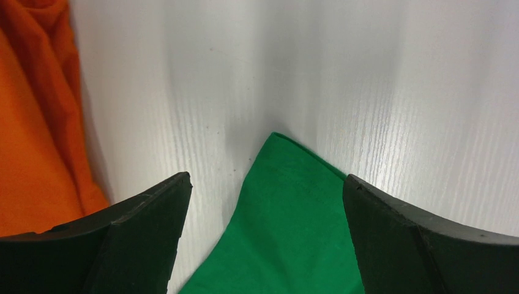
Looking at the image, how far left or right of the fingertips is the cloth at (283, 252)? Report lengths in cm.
right 1.5 centimeters
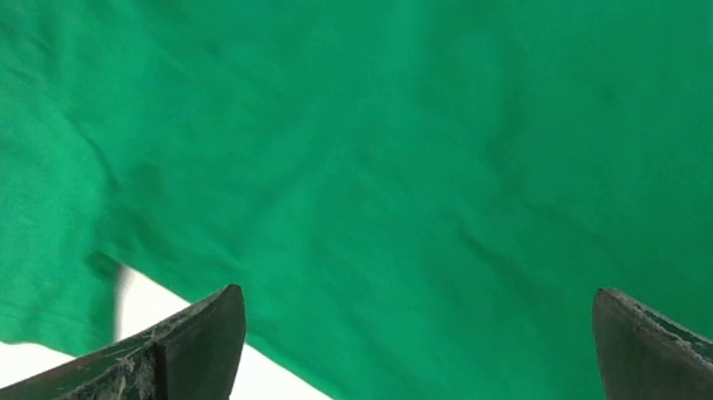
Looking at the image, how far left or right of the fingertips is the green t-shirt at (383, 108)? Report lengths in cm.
left 1.5 centimeters
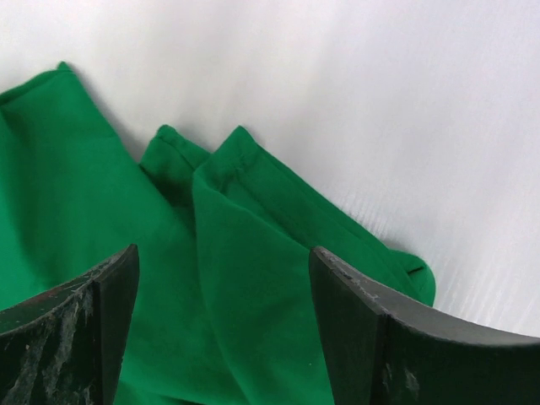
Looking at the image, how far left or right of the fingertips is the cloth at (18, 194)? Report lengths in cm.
left 9.9 centimeters
